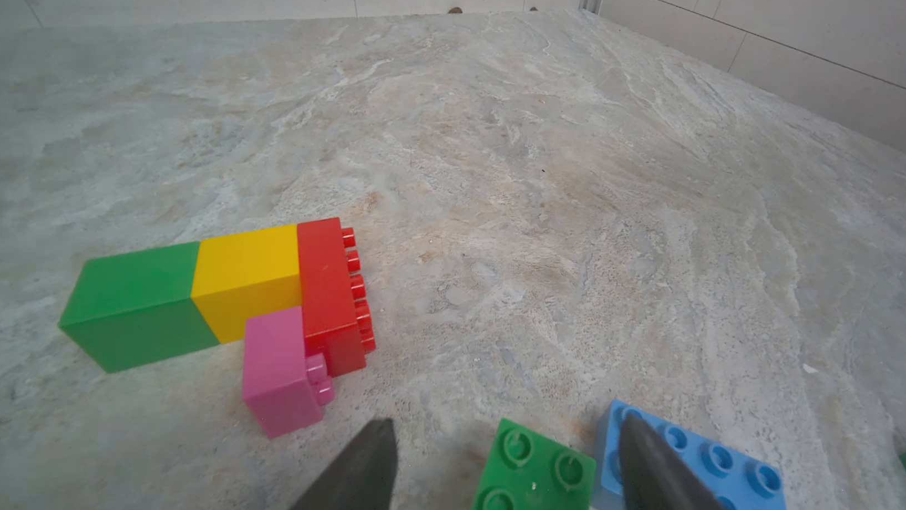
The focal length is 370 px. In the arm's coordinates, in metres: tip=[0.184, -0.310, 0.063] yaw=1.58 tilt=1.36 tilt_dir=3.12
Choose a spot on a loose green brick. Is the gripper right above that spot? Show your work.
Loose green brick: pixel (530, 486)
Where the gripper would land: (498, 469)
Gap right in the picture ≈ 0.009 m
Gap up in the picture ≈ -0.003 m
Picture right, in the arm's axes = (cos(yaw), sin(yaw)) = (cos(1.58), sin(1.58)) = (-0.009, 1.000)
Picture up, in the arm's axes = (-sin(yaw), cos(yaw)) = (-1.000, -0.009)
Move = gap right × picture right + gap up × picture up = 0.009 × (-0.009, 1.000) + (-0.003) × (-1.000, -0.009) = (0.003, 0.009) m
New position = tip + move = (0.184, -0.310) + (0.003, 0.009) = (0.187, -0.301) m
Length of the move = √(0.003² + 0.009²) = 0.009 m
Lined up (within 0.02 m)? 0.009 < 0.02, so yes
